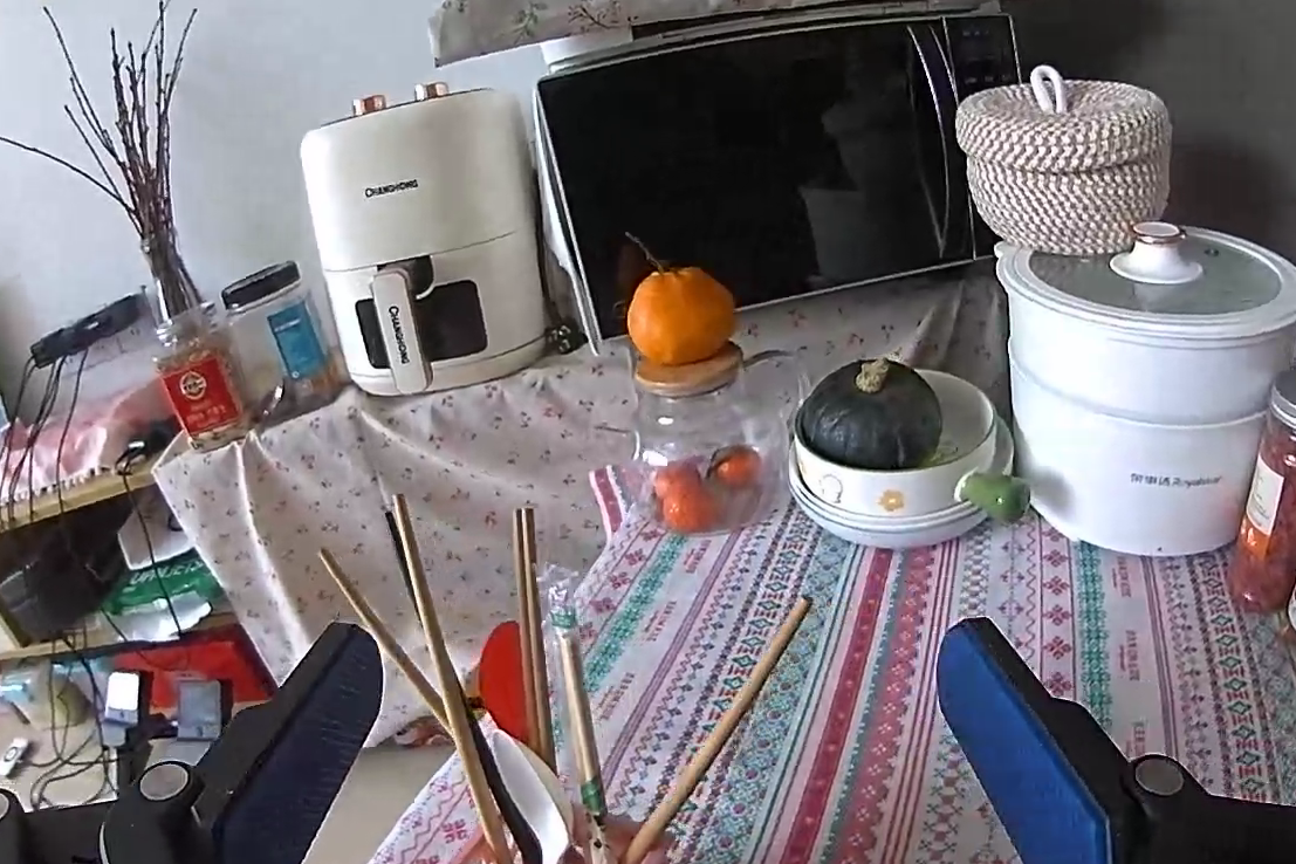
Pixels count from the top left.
For a viewer looking at a mirror reflection of this photo, which item sits on the left-hand side, the white Royalstar cooker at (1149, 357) or the green squash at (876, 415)?
A) the white Royalstar cooker
B) the green squash
A

Rotate the picture 90 degrees clockwise. Does the white Royalstar cooker end up above or below the green squash?
A) above
B) below
B

